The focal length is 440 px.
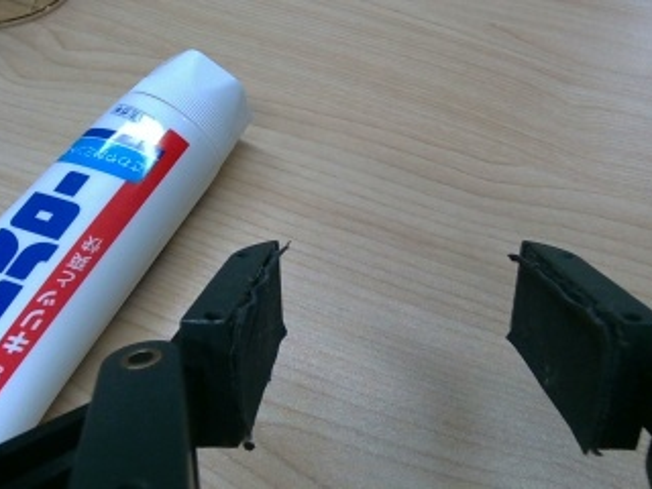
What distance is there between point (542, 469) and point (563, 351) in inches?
2.37

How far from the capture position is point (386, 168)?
178 millimetres

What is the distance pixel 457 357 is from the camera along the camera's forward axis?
136 mm

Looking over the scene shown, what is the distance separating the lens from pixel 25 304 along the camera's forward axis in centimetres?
12.3

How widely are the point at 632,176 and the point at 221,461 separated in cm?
18.4

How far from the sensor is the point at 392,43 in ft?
0.726

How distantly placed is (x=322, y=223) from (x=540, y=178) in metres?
0.090

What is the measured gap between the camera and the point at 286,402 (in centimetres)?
13.2

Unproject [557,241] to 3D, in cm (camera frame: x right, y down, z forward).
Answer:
(8.5, -0.1, 15.6)

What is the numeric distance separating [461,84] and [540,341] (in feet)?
0.498

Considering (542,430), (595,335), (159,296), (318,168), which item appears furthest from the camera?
(318,168)

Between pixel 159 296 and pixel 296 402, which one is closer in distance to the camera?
pixel 296 402

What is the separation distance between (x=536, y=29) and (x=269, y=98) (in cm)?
14.7

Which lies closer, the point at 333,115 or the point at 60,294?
the point at 60,294

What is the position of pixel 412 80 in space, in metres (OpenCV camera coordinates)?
(0.041, -0.077, 0.206)

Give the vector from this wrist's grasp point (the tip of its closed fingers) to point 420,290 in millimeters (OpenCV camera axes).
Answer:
(15, 9, 38)

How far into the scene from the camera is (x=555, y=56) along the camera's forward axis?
0.214 metres

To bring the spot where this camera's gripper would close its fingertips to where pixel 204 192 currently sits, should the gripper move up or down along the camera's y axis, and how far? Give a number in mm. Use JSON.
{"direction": "up", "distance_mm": 25}

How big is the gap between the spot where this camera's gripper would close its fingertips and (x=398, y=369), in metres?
0.040

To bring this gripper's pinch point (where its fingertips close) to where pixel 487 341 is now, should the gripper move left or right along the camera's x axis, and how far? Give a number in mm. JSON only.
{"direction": "right", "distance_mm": 34}

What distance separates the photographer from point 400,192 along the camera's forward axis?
17.1 centimetres

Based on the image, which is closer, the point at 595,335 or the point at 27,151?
the point at 595,335

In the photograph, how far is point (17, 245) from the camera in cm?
12.9

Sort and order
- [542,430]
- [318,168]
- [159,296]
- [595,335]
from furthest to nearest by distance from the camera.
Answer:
[318,168] → [159,296] → [542,430] → [595,335]

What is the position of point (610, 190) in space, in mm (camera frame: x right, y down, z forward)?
(113, -22, 168)

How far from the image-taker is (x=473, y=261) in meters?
0.154

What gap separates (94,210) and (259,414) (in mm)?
76
